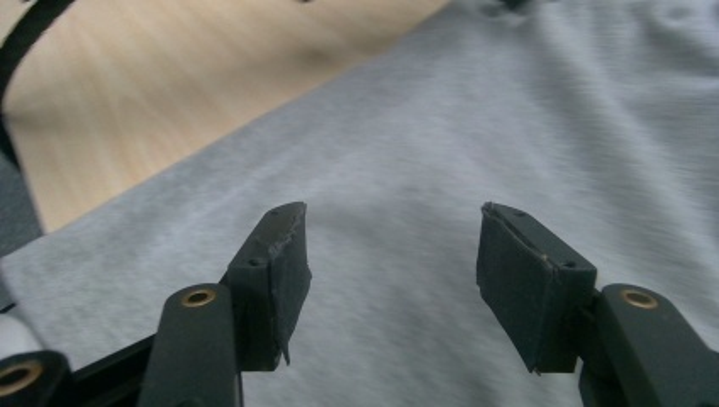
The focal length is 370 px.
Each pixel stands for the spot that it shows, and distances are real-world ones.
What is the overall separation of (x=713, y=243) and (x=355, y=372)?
0.525ft

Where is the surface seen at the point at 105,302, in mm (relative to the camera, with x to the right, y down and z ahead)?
(-110, 43, 159)

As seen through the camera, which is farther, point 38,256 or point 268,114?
point 268,114

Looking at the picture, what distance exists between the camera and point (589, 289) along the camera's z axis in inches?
2.68

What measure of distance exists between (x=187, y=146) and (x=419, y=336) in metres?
0.164

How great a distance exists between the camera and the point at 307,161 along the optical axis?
0.198m

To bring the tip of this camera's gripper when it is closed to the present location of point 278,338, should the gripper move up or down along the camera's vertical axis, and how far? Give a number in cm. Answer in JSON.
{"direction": "down", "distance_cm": 2.1}

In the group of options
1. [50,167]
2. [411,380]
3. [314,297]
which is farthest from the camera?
[50,167]

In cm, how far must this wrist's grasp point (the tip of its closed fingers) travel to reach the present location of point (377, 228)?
5.9

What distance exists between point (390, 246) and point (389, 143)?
0.064 meters

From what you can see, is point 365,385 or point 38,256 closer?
point 365,385

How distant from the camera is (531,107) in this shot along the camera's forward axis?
8.31 inches

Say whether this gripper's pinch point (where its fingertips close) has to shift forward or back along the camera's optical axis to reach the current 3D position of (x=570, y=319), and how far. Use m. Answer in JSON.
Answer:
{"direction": "back", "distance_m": 0.042}

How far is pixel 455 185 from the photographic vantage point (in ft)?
0.598

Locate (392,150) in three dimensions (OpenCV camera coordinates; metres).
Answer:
(0.018, -0.029, 0.199)

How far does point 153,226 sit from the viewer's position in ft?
0.593

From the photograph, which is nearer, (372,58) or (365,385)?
(365,385)

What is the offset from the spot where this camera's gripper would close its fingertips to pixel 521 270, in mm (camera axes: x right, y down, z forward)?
(26, 8, -33)

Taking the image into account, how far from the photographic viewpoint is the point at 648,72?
0.222 m

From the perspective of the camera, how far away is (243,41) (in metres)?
0.272

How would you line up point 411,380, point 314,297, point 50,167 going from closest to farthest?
point 411,380 < point 314,297 < point 50,167

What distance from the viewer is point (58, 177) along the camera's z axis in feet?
0.671

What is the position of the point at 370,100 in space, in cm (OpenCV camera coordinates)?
(0.7, -6.2, 22.3)

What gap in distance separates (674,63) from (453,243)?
0.188 m

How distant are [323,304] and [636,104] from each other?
0.206m

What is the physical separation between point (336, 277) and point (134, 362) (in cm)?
10.1

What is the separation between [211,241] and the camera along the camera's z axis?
173 mm
